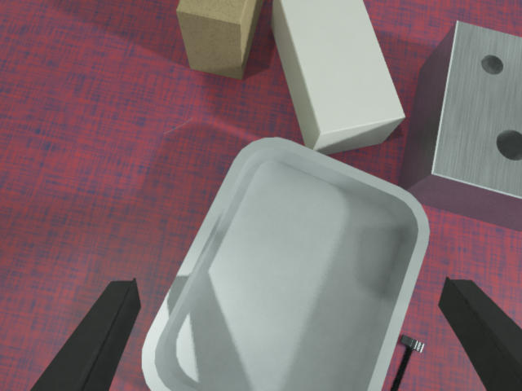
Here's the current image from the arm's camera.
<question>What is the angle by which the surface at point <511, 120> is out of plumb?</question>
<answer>about 90 degrees</answer>
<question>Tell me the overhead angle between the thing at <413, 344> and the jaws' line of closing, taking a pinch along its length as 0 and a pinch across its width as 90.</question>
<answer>about 62 degrees</answer>
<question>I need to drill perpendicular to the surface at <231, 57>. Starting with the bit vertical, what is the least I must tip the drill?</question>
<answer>about 90 degrees</answer>
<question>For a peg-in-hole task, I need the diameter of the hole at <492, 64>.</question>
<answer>about 1.0 cm</answer>
